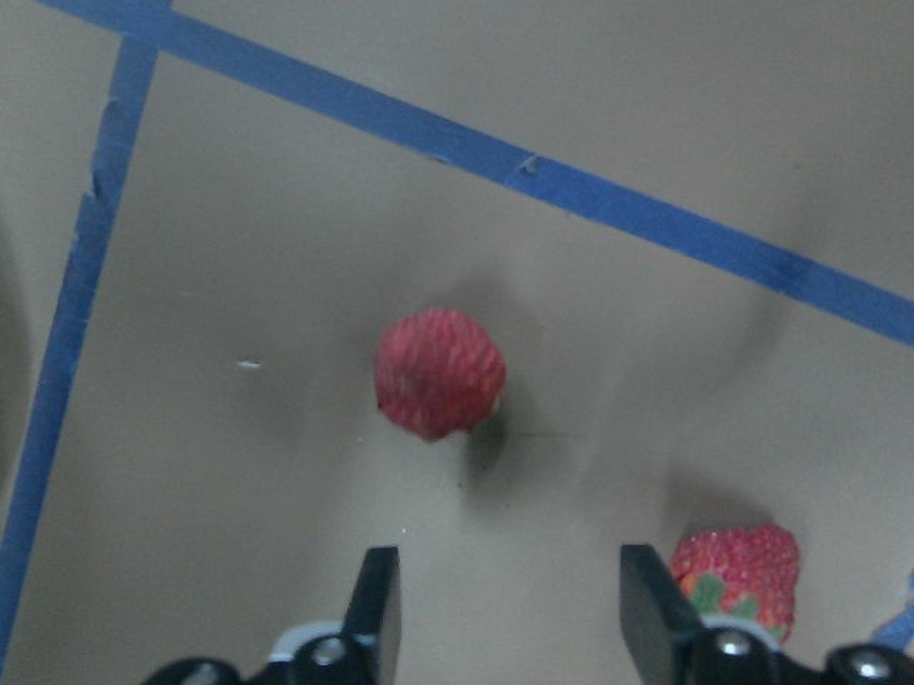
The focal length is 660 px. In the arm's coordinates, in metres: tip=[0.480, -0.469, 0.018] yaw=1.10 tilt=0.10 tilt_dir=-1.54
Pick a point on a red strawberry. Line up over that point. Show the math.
Red strawberry: at (439, 367)
Where the gripper would land: (511, 544)
Error right in the picture: about -0.016 m
Error up in the picture: about 0.054 m
Picture right, in the arm's axes = (cos(yaw), sin(yaw)) = (cos(1.10), sin(1.10)) = (0.454, 0.891)
Picture up, in the arm's axes = (-sin(yaw), cos(yaw)) = (-0.891, 0.454)
Move = error right * picture right + error up * picture up = -0.016 * (0.454, 0.891) + 0.054 * (-0.891, 0.454) = (-0.055, 0.010) m
Goal = tip + move = (0.480, -0.469) + (-0.055, 0.010) = (0.425, -0.459) m
Length of the move = sqrt((-0.055)^2 + 0.010^2) = 0.056 m
Lined up to begin with (within 0.02 m)? 0.056 >= 0.02, so no
